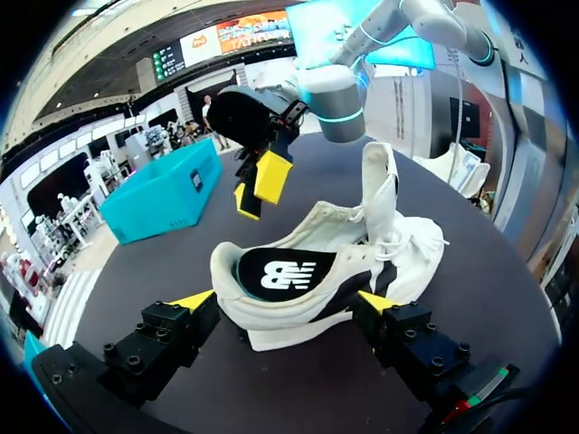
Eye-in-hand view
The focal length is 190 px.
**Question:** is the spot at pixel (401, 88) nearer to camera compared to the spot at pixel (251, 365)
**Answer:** No

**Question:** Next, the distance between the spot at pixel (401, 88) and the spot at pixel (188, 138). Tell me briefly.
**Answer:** The distance is about 6447 mm.

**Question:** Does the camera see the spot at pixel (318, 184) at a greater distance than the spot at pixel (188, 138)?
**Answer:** No

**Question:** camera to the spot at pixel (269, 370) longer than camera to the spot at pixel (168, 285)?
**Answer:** No

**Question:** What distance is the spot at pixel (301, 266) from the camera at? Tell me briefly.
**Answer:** 181 mm or so.

